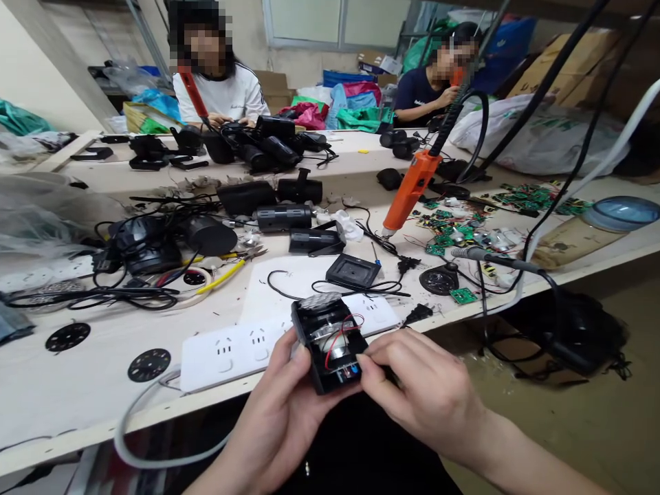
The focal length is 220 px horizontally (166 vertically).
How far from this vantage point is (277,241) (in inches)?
18.09

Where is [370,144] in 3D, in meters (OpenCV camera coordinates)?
(0.182, -0.609, 0.966)

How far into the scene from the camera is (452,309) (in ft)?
1.197

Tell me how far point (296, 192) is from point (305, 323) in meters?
0.412

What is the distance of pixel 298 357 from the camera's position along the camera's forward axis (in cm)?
19.6

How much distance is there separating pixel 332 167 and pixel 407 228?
16.84 inches

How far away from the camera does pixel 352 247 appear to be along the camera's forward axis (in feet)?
1.516

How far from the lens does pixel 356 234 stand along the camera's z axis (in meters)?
0.475

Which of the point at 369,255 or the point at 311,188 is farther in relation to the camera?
the point at 311,188

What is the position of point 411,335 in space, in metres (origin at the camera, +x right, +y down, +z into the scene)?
(0.071, 0.101, 0.190)

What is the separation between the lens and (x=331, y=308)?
0.885 feet

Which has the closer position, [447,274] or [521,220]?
[447,274]

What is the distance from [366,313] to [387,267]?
0.463 ft

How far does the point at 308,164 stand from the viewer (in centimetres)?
77.1

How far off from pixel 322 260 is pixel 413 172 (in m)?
0.256

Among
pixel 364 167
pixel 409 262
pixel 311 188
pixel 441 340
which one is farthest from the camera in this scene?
pixel 441 340

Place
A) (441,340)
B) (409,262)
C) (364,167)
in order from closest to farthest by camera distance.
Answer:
(409,262) → (364,167) → (441,340)

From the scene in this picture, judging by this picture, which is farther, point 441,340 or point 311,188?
point 441,340

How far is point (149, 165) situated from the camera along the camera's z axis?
0.678m

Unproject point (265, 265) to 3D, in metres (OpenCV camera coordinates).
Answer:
(-0.122, 0.046, 0.411)

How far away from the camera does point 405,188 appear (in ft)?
0.978

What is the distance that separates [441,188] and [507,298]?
0.462 metres

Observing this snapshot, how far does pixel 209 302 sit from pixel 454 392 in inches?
13.59
